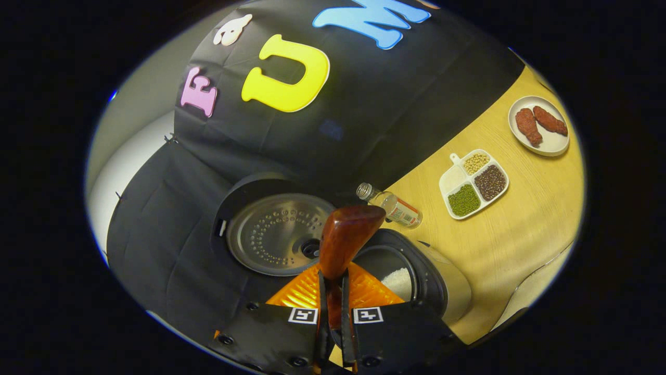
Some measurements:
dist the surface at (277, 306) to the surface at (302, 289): 2.9 cm
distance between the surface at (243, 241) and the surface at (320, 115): 49.2 cm
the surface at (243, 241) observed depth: 21.5 cm
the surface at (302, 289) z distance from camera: 9.0 cm
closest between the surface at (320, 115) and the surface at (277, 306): the surface at (277, 306)
